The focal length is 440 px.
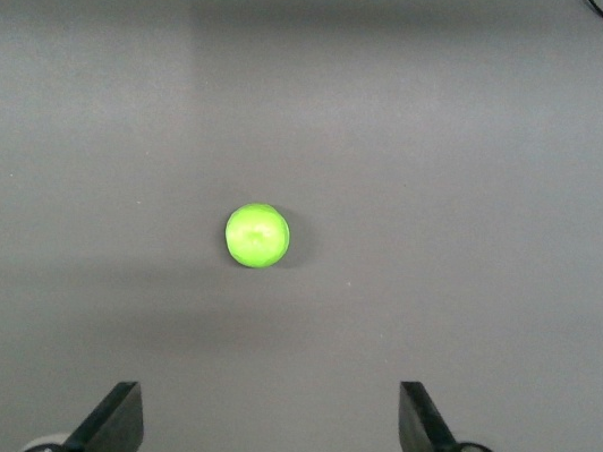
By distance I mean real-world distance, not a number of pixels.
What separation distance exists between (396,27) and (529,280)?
14.46 inches

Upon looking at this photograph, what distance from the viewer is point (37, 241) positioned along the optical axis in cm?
56.8

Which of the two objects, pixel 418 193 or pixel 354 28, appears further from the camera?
pixel 418 193

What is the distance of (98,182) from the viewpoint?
55.5 cm

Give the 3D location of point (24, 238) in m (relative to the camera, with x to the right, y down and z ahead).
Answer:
(-0.366, 0.016, 0.566)

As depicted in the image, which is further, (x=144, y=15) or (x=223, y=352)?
(x=223, y=352)

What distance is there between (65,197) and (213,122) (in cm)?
21.7

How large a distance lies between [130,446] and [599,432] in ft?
2.382

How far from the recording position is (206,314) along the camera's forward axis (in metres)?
0.588

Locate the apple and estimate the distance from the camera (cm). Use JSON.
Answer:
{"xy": [256, 236], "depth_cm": 50.3}

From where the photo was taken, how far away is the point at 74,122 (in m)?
0.542

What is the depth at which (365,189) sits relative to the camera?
0.563m

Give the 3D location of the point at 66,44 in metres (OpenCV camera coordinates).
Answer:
(-0.283, -0.218, 0.526)

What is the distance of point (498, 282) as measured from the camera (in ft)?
1.923

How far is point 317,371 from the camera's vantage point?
605mm

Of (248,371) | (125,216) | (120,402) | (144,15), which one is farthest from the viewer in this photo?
(248,371)

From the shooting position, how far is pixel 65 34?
524 mm

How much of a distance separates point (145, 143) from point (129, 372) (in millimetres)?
317
